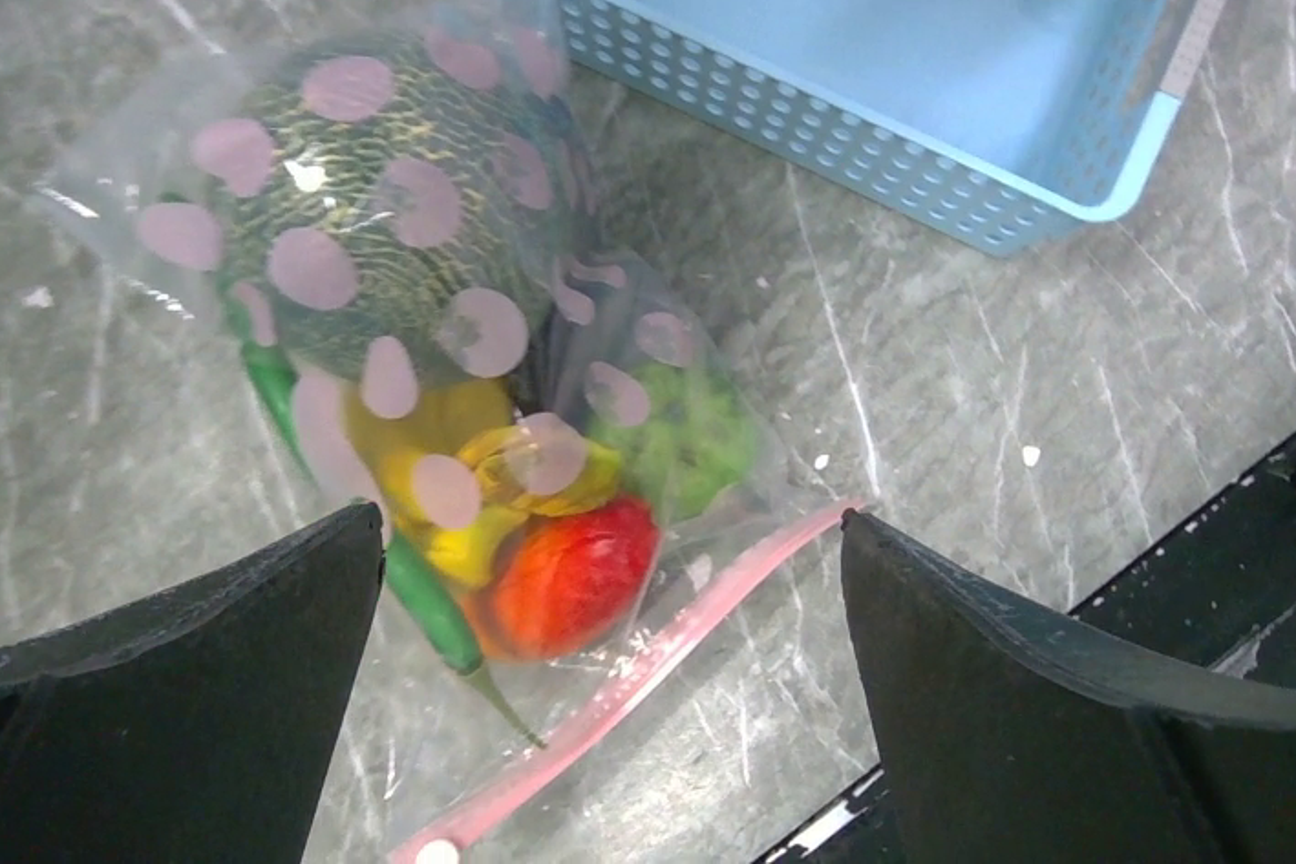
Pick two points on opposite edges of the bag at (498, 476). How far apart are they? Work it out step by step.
Real size ≈ 27.7 cm
Edges: (258, 45), (628, 709)
Apparent size = √((628 − 258)² + (709 − 45)²) = 760 px
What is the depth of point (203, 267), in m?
0.250
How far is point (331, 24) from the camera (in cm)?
40.5
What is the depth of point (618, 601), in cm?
29.4
